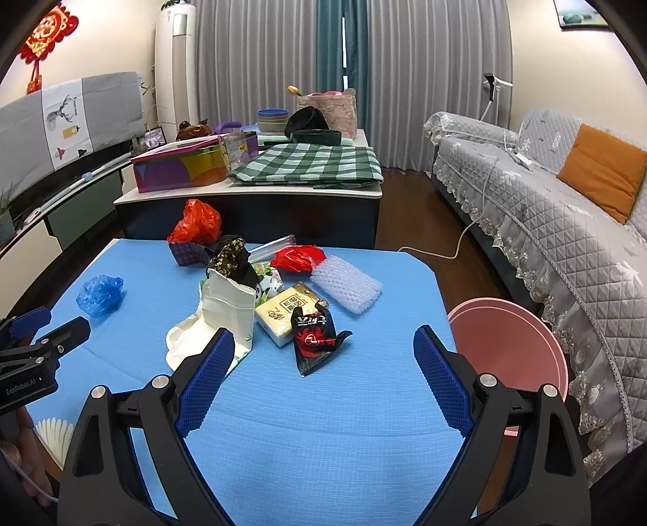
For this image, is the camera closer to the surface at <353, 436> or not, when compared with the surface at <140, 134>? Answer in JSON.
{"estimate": true}

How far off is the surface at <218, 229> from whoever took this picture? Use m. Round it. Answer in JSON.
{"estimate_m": 0.39}

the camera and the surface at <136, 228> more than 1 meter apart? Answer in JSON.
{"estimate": false}

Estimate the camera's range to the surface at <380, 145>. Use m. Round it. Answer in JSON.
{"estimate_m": 1.95}

